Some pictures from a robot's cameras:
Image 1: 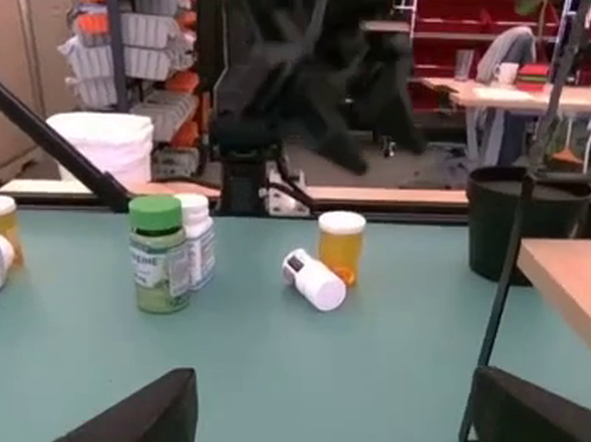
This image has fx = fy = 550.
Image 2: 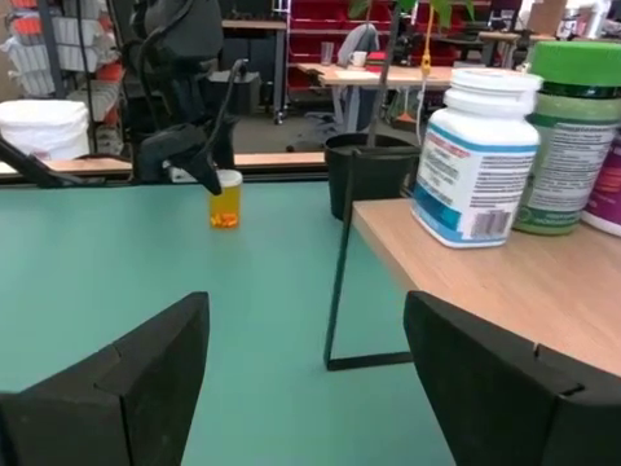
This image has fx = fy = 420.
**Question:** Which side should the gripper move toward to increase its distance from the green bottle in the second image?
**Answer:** Left.

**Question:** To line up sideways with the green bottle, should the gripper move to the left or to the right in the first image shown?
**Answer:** Left.

